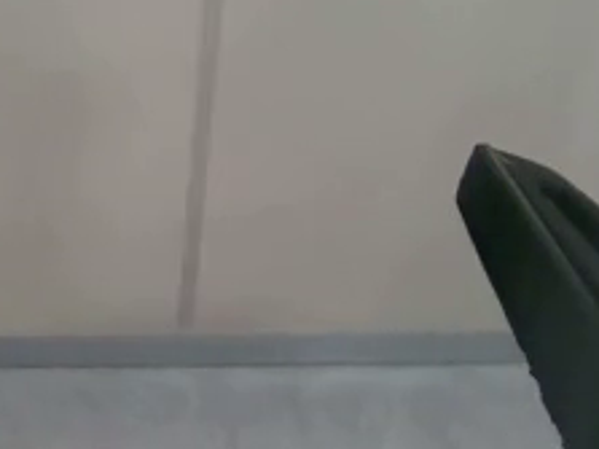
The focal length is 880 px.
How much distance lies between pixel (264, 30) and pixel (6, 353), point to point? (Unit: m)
0.463
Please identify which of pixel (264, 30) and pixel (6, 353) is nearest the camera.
pixel (264, 30)
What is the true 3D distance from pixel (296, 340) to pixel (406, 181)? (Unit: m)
0.264
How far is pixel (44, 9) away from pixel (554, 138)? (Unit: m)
0.422
